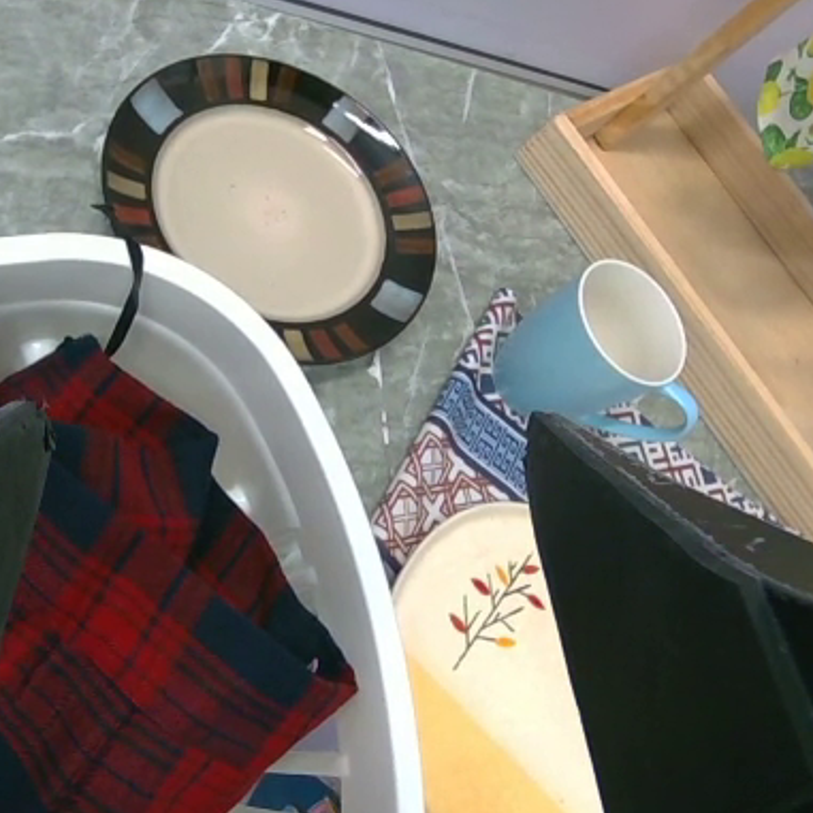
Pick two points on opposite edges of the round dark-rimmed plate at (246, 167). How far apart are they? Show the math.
Real span ≈ 22.3 cm
Opposite edges: (138, 89), (422, 301)
Apparent span = √((422 - 138)² + (301 - 89)²) = 354 px
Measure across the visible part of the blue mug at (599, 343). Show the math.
Real span ≈ 10.0 cm
Opposite edges: (520, 325), (684, 362)
Apparent span = √((684 - 520)² + (362 - 325)²) = 168 px
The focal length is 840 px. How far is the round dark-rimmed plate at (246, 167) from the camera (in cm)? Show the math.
Depth = focal length · real span / apparent span = 840 · 22.3 / 354 = 52.9 cm
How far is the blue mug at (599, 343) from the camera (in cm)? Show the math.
Depth = focal length · real span / apparent span = 840 · 10.0 / 168 = 50.0 cm
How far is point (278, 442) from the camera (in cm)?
32.6
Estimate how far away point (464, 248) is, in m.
0.61
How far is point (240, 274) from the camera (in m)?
0.51
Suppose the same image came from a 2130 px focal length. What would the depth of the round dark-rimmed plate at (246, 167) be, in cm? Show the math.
Depth = focal length · real span / apparent span = 2130 · 22.3 / 354 = 134.2 cm
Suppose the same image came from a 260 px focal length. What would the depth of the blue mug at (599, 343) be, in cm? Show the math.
Depth = focal length · real span / apparent span = 260 · 10.0 / 168 = 15.5 cm
